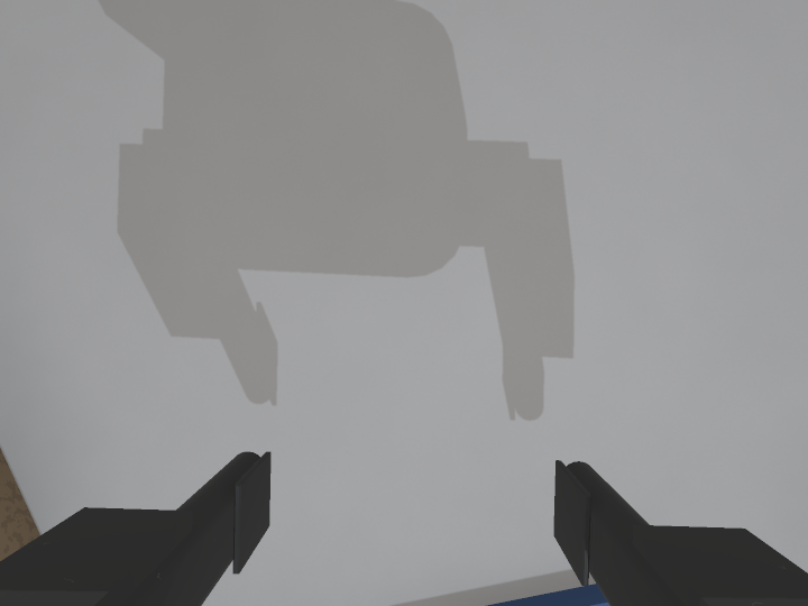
<question>quick check: point [451, 392] left or right of the tool tip</question>
<answer>right</answer>
<question>My fingers vs point [373, 191]: how far apart, left to right?</question>
<answer>left by 13 mm</answer>
<question>does the tool need to go right to center on point [788, 499]
Yes or no?</question>
<answer>yes</answer>
